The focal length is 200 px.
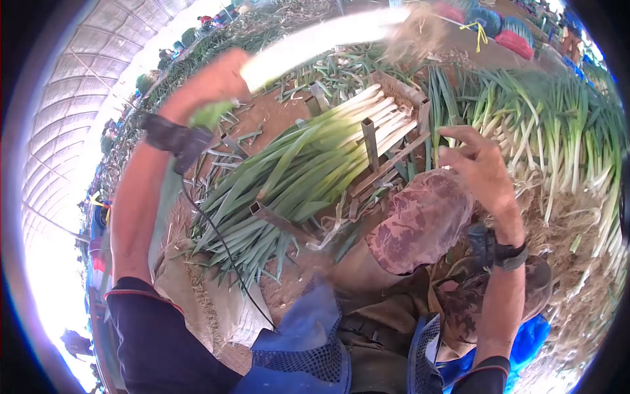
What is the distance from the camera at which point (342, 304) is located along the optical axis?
0.39 metres

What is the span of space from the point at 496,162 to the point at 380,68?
121.9cm

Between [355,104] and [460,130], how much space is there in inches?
23.73

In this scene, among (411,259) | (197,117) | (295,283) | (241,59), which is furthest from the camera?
(295,283)

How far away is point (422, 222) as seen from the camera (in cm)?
34.1

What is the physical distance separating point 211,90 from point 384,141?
2.183 ft

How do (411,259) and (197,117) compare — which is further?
(411,259)

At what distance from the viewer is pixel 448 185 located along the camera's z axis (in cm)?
31.9

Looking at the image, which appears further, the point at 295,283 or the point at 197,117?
the point at 295,283

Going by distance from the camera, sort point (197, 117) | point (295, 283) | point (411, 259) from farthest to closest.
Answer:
point (295, 283)
point (411, 259)
point (197, 117)

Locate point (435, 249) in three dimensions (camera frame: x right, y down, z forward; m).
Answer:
(0.209, 0.097, 0.348)

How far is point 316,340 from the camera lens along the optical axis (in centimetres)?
26.3

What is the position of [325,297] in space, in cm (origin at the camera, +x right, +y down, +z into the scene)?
(-0.7, 20.8, 39.7)

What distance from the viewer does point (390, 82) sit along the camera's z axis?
0.70m

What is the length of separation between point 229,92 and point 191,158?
0.328ft

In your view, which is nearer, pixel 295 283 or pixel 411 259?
pixel 411 259

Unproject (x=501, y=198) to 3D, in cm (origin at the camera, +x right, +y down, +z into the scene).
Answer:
(20.2, -0.2, 17.2)

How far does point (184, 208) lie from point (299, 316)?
4.455ft

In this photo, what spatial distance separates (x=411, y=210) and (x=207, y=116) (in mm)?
393

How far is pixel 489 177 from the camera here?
7.17 inches

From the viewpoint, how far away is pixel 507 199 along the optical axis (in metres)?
0.17

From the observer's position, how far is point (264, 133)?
121.8 cm

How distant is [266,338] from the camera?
31.1 cm
